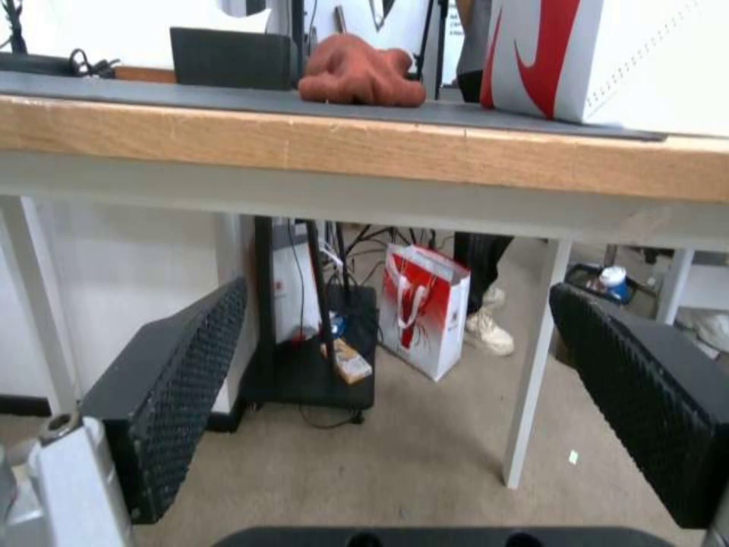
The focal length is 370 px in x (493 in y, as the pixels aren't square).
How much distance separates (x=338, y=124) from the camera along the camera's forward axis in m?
0.236

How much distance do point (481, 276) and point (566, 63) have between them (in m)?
1.404

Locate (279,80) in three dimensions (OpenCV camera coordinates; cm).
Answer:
(-16.1, -28.8, 73.9)

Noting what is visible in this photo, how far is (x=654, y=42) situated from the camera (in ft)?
1.002

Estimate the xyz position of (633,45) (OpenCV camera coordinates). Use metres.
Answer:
(0.227, -0.142, 0.306)

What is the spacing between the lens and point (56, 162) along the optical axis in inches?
10.14

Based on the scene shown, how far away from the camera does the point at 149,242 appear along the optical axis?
1.004 m

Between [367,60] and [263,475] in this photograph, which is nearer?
[367,60]

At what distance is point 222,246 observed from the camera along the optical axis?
1.044 m

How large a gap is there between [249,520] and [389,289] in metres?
0.829

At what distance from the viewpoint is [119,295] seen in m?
1.064

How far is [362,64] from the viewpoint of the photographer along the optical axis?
0.388 m

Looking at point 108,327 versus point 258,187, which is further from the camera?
point 108,327

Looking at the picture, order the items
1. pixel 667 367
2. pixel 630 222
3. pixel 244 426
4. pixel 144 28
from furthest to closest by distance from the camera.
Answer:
pixel 244 426, pixel 144 28, pixel 630 222, pixel 667 367

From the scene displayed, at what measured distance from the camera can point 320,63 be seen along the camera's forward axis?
1.401 ft

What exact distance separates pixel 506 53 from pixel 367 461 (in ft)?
3.017

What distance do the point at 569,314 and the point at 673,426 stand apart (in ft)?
0.134

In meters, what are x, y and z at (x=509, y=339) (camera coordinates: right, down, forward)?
(0.637, 0.213, 1.587)

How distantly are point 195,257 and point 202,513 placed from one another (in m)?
0.509

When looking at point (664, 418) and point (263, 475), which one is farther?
point (263, 475)

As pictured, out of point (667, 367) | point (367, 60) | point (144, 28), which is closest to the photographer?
point (667, 367)

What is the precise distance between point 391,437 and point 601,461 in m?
0.647

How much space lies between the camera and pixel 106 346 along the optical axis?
112.6 cm
